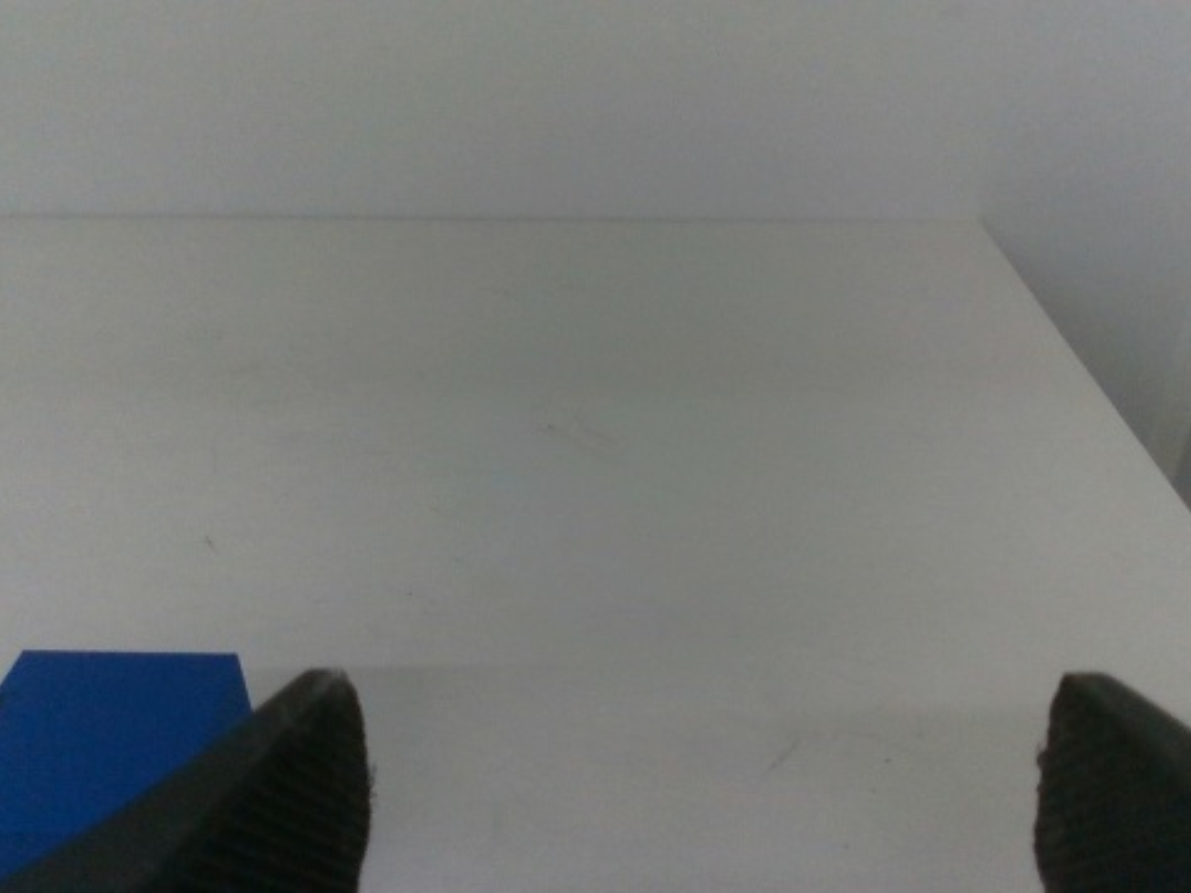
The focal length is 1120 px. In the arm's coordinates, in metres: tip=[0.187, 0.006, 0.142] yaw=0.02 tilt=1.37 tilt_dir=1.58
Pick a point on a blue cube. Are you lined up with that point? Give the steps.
Blue cube: at (95, 720)
Spot straight below the gripper: below the image
Error right in the image: about -0.125 m
Error up in the image: about 0.095 m
Image right, in the arm's axes = (cos(yaw), sin(yaw)) = (cos(0.02), sin(0.02)) = (1.000, 0.020)
Image up, in the arm's axes = (-sin(yaw), cos(yaw)) = (-0.020, 1.000)
Move = error right * image right + error up * image up = -0.125 * (1.000, 0.020) + 0.095 * (-0.020, 1.000) = (-0.127, 0.092) m
Goal = tip + move = (0.187, 0.006) + (-0.127, 0.092) = (0.060, 0.098) m
Length of the move = sqrt((-0.127)^2 + 0.092^2) = 0.157 m
Lined up (within 0.02 m)? 0.157 >= 0.02, so no
